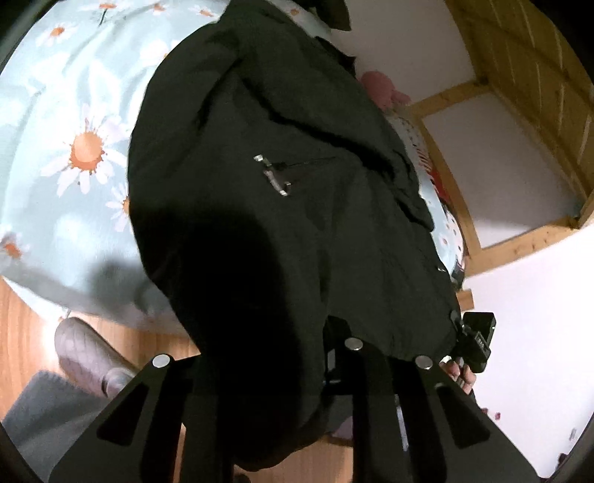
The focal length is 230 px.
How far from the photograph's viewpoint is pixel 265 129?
0.637 feet

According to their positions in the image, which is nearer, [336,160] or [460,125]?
[336,160]

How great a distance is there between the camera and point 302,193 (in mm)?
201

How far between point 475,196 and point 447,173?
0.666 feet

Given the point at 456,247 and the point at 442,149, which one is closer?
the point at 456,247

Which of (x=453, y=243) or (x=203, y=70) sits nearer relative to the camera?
(x=203, y=70)

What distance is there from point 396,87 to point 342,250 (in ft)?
4.754

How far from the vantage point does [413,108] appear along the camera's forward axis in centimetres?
116.8

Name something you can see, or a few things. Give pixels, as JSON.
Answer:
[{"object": "wooden floor", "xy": [22, 327]}, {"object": "daisy-print bedsheet", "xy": [74, 112]}]

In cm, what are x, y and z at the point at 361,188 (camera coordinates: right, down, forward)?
(8.4, -7.5, 27.7)

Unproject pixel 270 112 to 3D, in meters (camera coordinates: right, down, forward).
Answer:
(-0.025, -0.139, 0.206)

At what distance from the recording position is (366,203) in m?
0.279

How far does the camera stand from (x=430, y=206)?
67.6 cm

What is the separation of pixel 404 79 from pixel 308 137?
1382 millimetres

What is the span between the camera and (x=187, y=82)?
0.125m

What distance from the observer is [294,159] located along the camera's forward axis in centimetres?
20.5

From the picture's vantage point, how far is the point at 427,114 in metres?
1.121

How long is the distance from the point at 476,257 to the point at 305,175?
3.243ft
